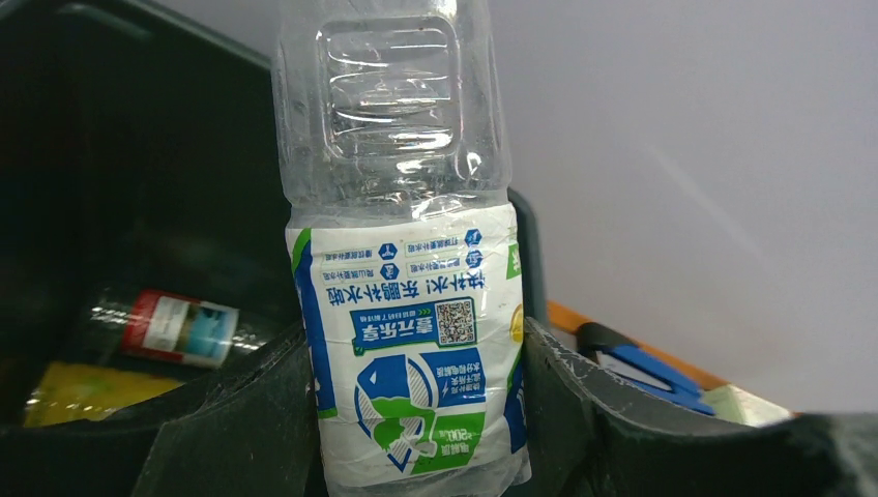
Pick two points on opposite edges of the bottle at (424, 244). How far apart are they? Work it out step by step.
Physical size ≈ 5.7 cm
Opposite edges: (291, 256), (516, 236)
Size in the image = √((516 - 291)² + (256 - 236)²) = 226 px
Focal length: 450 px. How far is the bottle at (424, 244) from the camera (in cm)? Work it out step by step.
Distance from the camera = focal length · physical size / size in the image = 450 · 5.7 / 226 = 11.3 cm
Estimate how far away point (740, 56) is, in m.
0.284
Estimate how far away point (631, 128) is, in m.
0.332
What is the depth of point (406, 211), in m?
0.110
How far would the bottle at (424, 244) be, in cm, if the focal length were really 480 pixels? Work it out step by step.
Distance from the camera = focal length · physical size / size in the image = 480 · 5.7 / 226 = 12.1 cm
